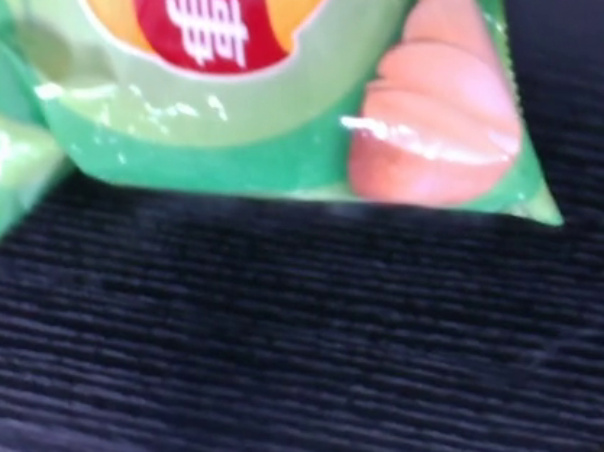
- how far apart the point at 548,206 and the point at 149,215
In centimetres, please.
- About 11.5 centimeters.
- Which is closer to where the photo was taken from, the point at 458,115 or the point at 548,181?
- The point at 458,115.
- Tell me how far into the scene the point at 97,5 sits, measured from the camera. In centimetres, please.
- About 18.9 centimeters.
